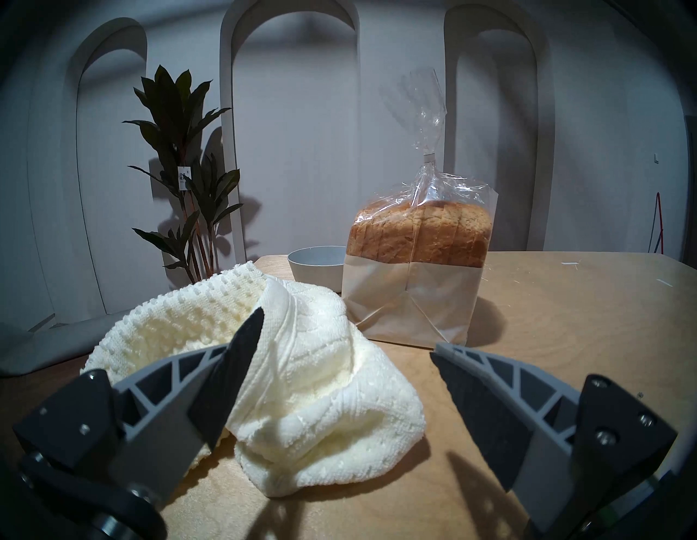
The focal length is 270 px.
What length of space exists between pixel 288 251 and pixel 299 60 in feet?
4.03

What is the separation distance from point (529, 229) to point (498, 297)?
1.93 metres

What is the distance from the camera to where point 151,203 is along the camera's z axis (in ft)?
5.50

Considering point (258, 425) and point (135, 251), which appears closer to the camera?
point (258, 425)

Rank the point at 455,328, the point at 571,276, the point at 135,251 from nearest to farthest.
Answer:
the point at 455,328 < the point at 571,276 < the point at 135,251

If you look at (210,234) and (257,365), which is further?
(210,234)

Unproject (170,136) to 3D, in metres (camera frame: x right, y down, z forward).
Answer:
(-0.880, -0.675, 1.200)

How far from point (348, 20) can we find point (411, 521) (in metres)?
2.13

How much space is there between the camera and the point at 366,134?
1.47 meters

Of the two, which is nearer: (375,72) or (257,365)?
(257,365)

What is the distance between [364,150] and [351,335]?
149.8 centimetres

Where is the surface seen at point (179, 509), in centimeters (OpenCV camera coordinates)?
(-8.7, 12.6, 10.8)

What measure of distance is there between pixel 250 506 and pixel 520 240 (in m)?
2.26

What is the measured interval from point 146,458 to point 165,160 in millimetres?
1591

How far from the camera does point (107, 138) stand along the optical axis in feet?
4.98

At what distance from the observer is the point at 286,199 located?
5.704 feet

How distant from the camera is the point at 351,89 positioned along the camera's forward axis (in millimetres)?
1551

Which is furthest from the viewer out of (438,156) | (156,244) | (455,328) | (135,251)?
(135,251)

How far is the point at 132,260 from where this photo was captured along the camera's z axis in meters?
1.79

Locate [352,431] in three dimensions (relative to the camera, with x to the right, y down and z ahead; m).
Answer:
(0.004, 0.085, 0.133)

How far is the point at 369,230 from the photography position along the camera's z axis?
23.2cm

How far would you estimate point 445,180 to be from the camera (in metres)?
0.23

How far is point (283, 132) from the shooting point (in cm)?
161.1
